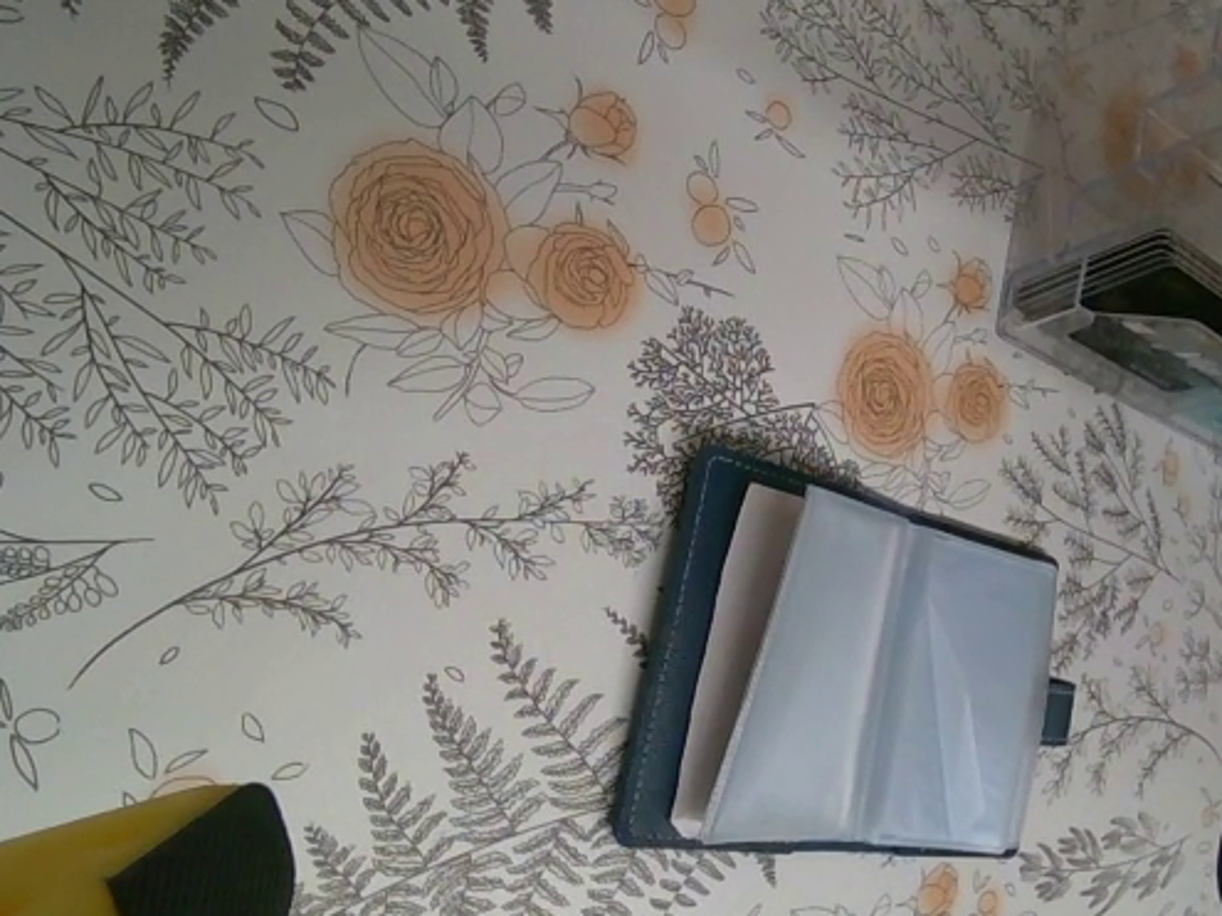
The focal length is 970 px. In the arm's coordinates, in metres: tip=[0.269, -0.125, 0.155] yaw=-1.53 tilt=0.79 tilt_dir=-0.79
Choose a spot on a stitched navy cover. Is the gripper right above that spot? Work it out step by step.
Stitched navy cover: at (722, 472)
Spot straight below the gripper: (362, 661)
Offset right in the image ≈ 0.089 m
Offset up in the image ≈ 0.041 m
Image right, in the arm's axes = (cos(yaw), sin(yaw)) = (cos(-1.53), sin(-1.53)) = (0.041, -0.999)
Image up, in the arm's axes = (-sin(yaw), cos(yaw)) = (0.999, 0.041)
Move = offset right × image right + offset up × image up = 0.089 × (0.041, -0.999) + 0.041 × (0.999, 0.041) = (0.045, -0.087) m
Goal = tip + move = (0.269, -0.125) + (0.045, -0.087) = (0.314, -0.212) m
Length of the move = √(0.045² + (-0.087)²) = 0.098 m
Lined up (within 0.02 m)? 0.098 ≥ 0.02, so no
